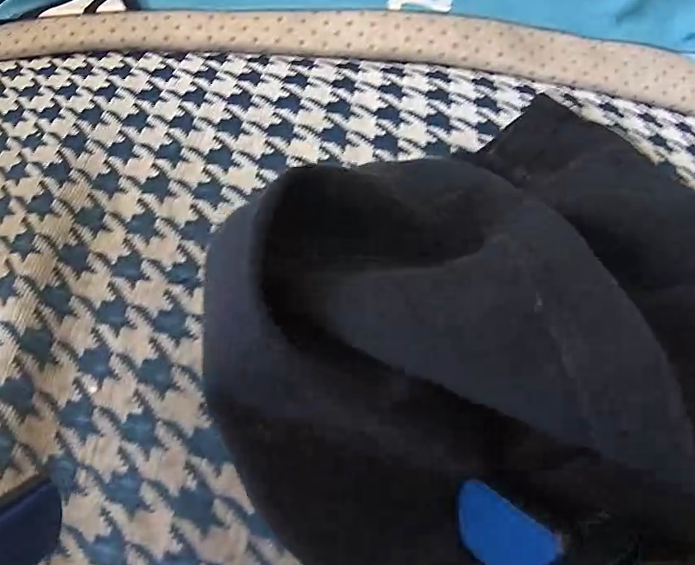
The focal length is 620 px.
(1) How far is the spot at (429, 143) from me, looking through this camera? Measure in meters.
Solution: It's 0.289 meters away.
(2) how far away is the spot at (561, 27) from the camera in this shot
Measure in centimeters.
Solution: Around 33.5 centimeters.
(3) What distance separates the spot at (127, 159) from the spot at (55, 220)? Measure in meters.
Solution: About 0.049 meters apart.
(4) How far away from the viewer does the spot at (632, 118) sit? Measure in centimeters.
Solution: Close to 31.7 centimeters.
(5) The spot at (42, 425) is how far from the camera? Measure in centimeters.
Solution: Close to 19.4 centimeters.
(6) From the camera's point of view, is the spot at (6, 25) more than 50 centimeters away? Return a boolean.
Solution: false
